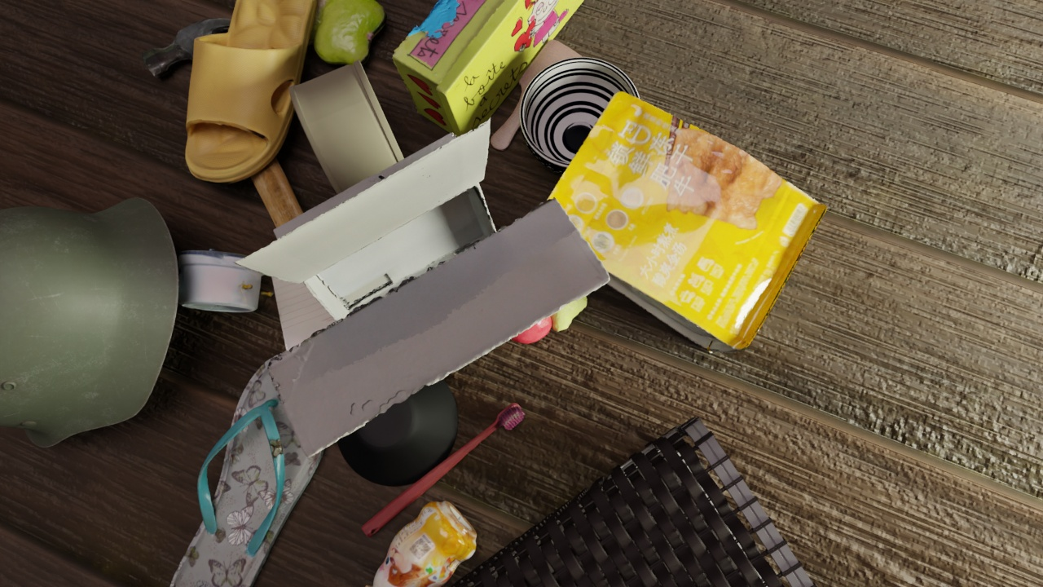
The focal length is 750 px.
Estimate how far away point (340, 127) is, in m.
0.715
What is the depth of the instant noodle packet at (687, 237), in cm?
70.3
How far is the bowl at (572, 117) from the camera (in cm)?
76.5
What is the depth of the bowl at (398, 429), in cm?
71.7
